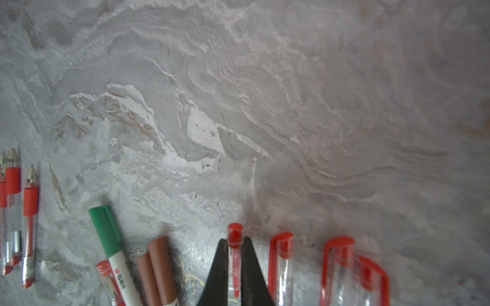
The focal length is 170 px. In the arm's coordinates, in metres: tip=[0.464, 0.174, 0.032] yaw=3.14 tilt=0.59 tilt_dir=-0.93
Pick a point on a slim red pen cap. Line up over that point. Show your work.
Slim red pen cap: pixel (235, 233)
Going straight down, the gripper lands at: (240, 234)
Error right in the picture ≈ 0.003 m
Error up in the picture ≈ 0.009 m
Picture right, in the arm's axes = (cos(yaw), sin(yaw)) = (cos(3.14), sin(3.14)) = (-1.000, 0.002)
Picture up, in the arm's axes = (-sin(yaw), cos(yaw)) = (-0.002, -1.000)
Move = error right · picture right + error up · picture up = 0.003 · (-1.000, 0.002) + 0.009 · (-0.002, -1.000) = (-0.003, -0.009) m
Goal = tip + move = (0.464, 0.174) + (-0.003, -0.009) = (0.461, 0.165) m
Distance to move = √((-0.003)² + (-0.009)²) = 0.009 m
Already lined up (within 0.02 m)? 0.009 < 0.02, so yes
